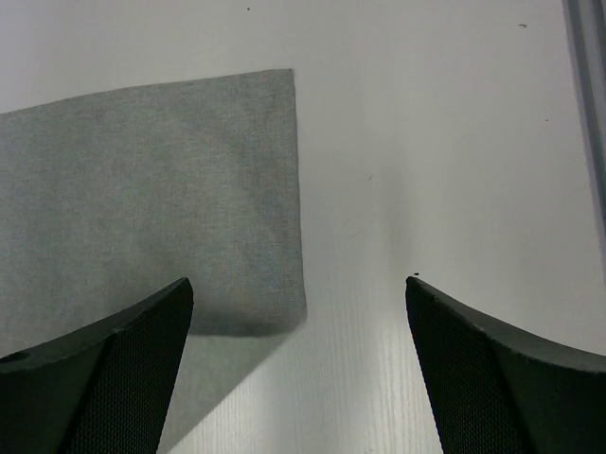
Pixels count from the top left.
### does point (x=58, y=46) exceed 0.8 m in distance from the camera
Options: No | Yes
No

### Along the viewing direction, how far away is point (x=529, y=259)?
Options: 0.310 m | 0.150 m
0.310 m

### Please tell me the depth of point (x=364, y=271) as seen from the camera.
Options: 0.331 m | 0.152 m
0.331 m

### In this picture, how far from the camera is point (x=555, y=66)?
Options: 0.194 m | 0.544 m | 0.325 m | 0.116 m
0.325 m

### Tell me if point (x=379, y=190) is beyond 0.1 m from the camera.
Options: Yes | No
Yes

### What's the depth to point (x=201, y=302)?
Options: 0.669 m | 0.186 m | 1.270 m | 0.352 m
0.352 m

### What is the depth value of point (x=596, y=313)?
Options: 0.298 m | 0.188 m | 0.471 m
0.298 m

